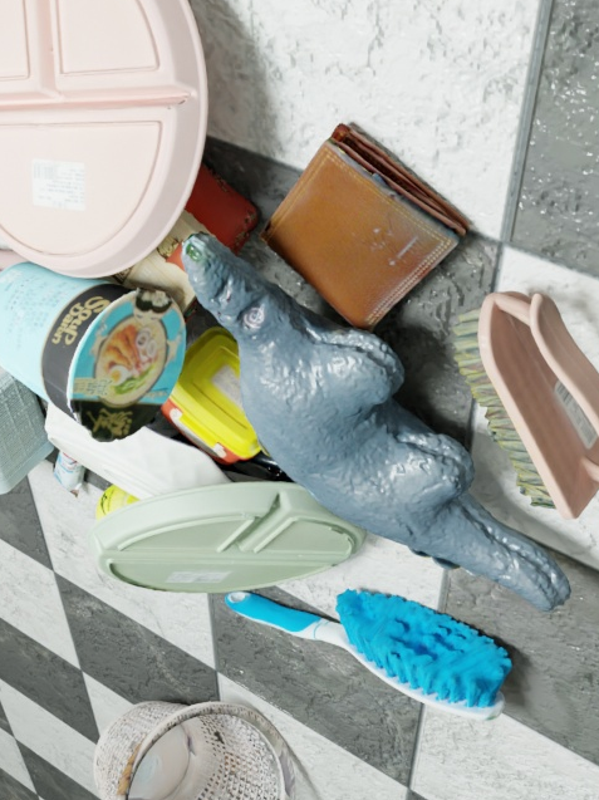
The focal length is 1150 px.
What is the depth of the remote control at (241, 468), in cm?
96.3
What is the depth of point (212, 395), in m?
0.851
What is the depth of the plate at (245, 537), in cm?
92.6
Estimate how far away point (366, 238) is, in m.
0.701
